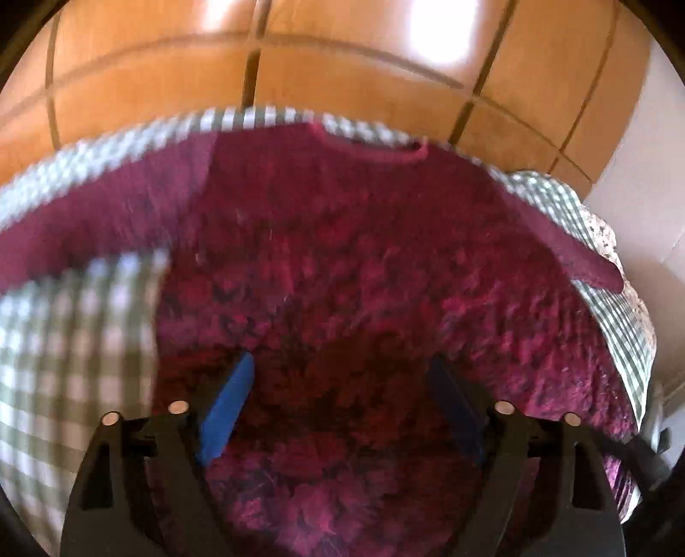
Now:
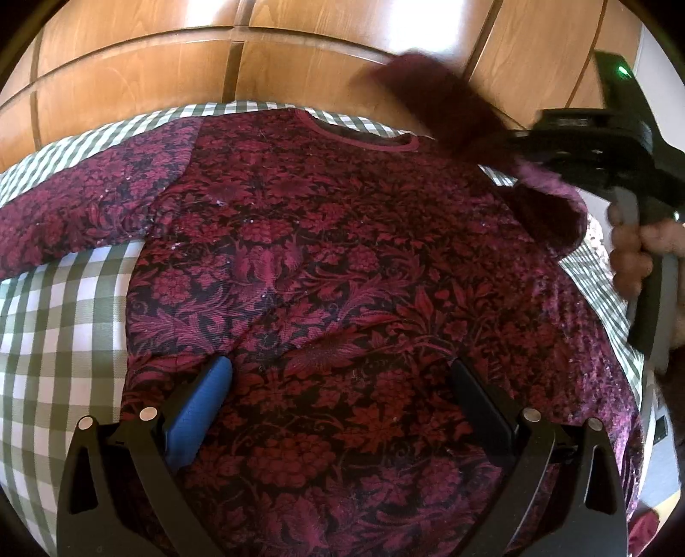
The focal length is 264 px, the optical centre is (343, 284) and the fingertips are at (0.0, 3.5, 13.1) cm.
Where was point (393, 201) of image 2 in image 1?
[402, 213]
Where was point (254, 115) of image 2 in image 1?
[269, 131]
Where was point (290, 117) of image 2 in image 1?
[304, 133]
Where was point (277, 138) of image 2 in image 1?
[291, 154]
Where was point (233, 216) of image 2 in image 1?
[252, 229]
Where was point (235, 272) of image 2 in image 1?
[257, 279]
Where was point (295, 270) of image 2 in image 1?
[312, 279]
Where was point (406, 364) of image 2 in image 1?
[412, 369]
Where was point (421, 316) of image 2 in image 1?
[426, 325]
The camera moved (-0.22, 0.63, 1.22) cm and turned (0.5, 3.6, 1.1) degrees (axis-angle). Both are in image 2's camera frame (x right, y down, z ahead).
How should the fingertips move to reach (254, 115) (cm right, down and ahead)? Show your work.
Match in image 1: (269, 131)
Lens distortion: too large to triangulate
Depth by eye ≈ 22.4 cm
Right of the camera ≈ -9.3 cm
Down from the camera ≈ -17.7 cm
From the fingertips = (right, down, depth) - fingertips = (-9.3, -17.7, 22.4) - (0.0, 3.5, 13.1) = (-9.3, -21.2, 9.3) cm
If I closed now, would that point be between the fingertips? no
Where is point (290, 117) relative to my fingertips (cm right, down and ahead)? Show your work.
Match in image 1: (304, 133)
Lens distortion: too large to triangulate
Depth by eye ≈ 23.9 cm
Right of the camera ≈ -5.6 cm
Down from the camera ≈ -18.0 cm
From the fingertips = (right, down, depth) - fingertips = (-5.6, -18.0, 23.9) - (0.0, 3.5, 13.1) = (-5.6, -21.5, 10.8) cm
If I closed now, would that point be between the fingertips? no
